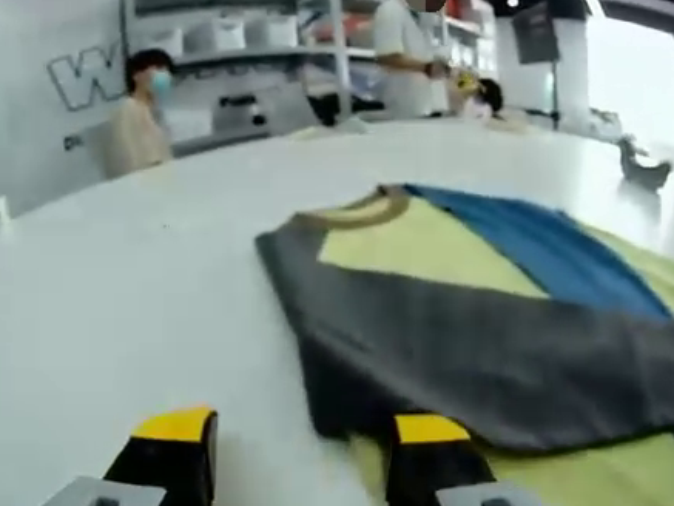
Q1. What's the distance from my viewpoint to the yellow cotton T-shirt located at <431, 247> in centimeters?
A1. 26.1 cm

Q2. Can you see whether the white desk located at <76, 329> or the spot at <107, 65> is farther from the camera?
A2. The spot at <107, 65>

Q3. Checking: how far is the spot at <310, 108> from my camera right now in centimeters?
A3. 187.0 cm

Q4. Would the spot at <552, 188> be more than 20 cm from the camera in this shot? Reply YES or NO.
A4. YES

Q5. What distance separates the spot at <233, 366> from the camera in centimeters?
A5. 15.9 cm

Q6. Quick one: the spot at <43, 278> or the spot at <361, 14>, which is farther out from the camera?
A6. The spot at <361, 14>

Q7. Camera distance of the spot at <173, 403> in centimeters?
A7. 13.4 cm

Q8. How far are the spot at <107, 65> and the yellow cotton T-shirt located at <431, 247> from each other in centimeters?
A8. 267.0 cm

